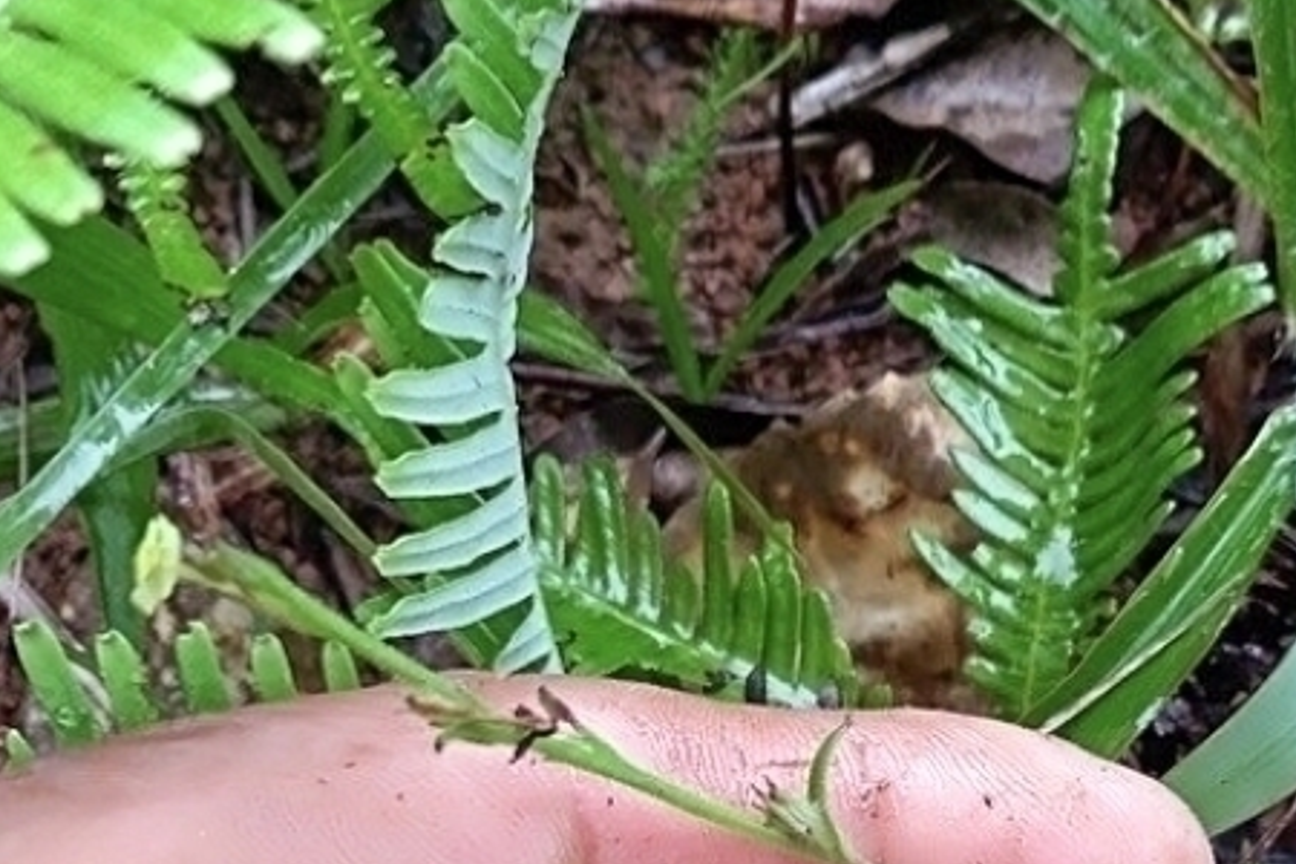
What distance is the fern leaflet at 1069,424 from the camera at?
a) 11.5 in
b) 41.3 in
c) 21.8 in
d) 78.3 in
a)
